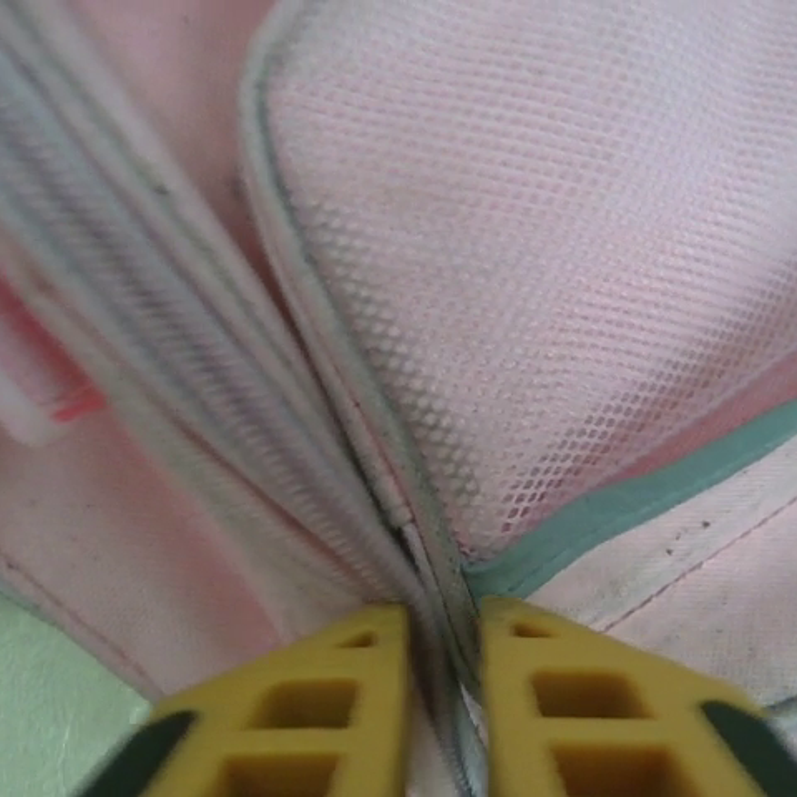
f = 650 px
**Question:** What about the student bag located at (x=608, y=249), within 15 cm of the jaw tips? Reply YES or NO.
**Answer:** YES

